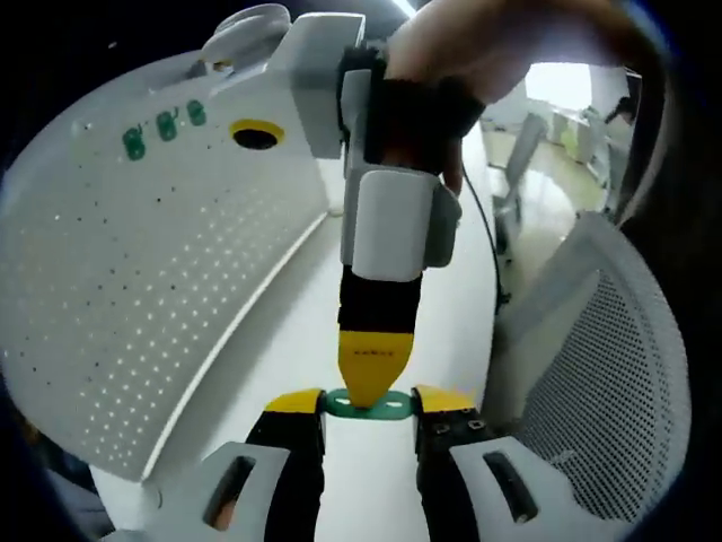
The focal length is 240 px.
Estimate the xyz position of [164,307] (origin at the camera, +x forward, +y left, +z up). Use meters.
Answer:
(0.228, 0.258, -0.041)

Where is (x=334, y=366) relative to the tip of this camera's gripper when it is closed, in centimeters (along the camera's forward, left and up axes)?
(14.3, 3.2, -5.6)

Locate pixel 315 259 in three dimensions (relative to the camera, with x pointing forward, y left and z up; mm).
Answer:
(431, 89, 31)

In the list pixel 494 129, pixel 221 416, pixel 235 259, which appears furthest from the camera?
pixel 494 129

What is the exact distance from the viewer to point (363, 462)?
0.180 meters

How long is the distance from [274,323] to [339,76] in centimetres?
33.3

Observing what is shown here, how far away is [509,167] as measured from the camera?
83.7 cm

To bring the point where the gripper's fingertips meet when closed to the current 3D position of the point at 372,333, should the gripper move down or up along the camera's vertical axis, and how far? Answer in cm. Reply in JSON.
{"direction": "up", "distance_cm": 3.2}

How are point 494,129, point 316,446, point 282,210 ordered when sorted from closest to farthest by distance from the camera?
point 316,446
point 282,210
point 494,129

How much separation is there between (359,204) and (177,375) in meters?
0.358

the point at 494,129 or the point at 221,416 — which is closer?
the point at 221,416

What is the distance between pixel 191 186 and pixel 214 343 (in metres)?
0.233

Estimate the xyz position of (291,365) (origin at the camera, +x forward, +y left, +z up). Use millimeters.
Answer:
(279, 91, -112)

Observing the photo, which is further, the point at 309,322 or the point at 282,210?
the point at 282,210

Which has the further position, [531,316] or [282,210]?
[282,210]

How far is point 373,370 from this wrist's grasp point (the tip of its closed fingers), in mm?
45

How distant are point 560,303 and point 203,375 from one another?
0.461 m

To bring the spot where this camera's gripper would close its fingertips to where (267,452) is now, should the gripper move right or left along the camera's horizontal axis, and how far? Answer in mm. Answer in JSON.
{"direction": "left", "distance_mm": 25}

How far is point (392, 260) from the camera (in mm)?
65

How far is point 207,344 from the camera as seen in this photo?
0.969 ft

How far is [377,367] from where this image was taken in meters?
0.082

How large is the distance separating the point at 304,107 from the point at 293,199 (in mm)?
399

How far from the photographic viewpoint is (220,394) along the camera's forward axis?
257 mm

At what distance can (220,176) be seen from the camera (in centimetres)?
28.4

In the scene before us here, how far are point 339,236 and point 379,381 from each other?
40.8 cm

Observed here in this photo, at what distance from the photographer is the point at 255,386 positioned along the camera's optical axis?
0.263m

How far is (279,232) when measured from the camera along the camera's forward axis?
421 mm
